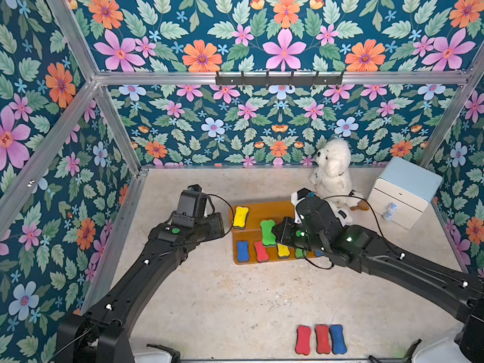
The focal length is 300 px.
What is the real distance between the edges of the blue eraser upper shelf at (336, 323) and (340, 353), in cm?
7.4
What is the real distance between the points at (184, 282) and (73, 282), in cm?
32.5
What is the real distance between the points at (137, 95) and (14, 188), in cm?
50.3
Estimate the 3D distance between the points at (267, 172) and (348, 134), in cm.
34.9
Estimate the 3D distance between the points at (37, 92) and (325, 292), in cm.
95.0
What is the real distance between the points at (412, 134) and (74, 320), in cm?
118.7
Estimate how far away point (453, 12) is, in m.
0.819
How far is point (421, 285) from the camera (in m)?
0.486
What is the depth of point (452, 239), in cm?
107.1
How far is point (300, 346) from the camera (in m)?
0.806
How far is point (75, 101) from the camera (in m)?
0.866
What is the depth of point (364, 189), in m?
1.177
